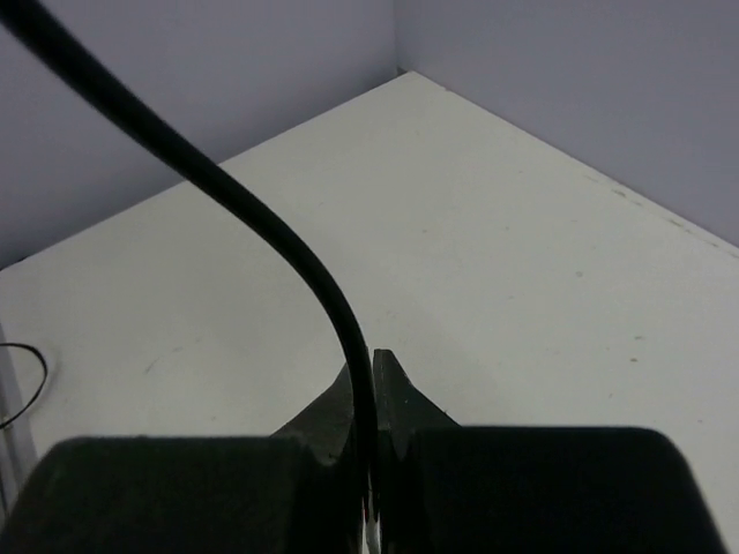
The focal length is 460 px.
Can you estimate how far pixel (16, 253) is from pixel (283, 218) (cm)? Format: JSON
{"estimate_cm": 36.4}
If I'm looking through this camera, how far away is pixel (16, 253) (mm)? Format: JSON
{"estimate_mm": 598}
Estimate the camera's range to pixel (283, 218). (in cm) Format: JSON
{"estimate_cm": 57.9}
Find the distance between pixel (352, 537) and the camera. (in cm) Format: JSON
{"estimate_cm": 6.4}
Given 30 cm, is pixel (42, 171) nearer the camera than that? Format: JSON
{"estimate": false}
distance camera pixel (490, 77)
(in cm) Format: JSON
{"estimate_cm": 65.7}
